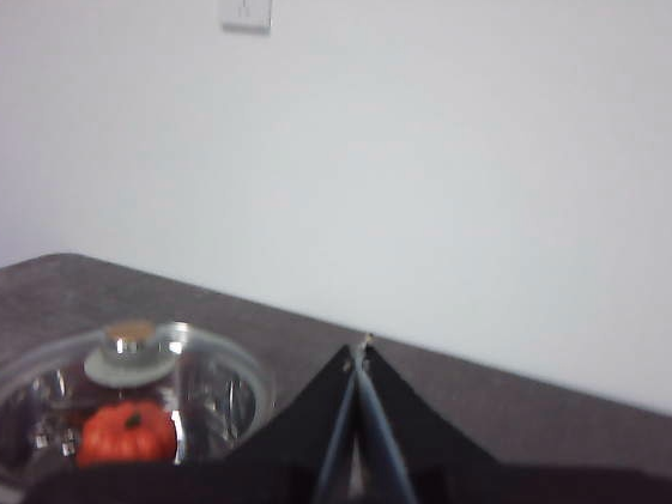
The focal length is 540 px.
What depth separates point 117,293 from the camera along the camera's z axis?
37.41 inches

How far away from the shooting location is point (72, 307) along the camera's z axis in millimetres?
888

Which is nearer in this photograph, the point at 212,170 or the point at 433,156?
the point at 433,156

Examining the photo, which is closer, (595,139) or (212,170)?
(595,139)

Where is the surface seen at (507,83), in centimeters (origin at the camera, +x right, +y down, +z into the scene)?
(23.5, -23.2, 73.7)

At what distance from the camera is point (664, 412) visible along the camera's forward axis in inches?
30.19

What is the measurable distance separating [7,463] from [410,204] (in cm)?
59.6

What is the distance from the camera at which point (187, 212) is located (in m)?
0.997

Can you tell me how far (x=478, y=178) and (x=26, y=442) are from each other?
0.630 metres

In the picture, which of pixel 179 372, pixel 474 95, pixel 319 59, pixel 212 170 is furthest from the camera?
pixel 212 170

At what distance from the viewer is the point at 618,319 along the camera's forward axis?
758 millimetres

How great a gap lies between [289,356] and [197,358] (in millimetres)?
280

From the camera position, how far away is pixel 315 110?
85.5 cm

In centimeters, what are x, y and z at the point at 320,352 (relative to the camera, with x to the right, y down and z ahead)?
(-2.4, 15.4, 82.7)

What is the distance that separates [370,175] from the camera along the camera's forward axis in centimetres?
84.9

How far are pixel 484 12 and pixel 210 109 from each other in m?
0.464

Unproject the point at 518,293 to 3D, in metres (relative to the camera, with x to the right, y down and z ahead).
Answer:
(0.275, 0.064, 0.807)

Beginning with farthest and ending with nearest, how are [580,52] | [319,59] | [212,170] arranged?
[212,170] → [319,59] → [580,52]

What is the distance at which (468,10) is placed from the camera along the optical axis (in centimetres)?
73.2

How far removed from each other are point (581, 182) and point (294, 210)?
448mm

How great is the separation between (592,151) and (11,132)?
1.056 metres

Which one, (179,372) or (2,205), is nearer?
(179,372)

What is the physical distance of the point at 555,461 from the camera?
0.637 m
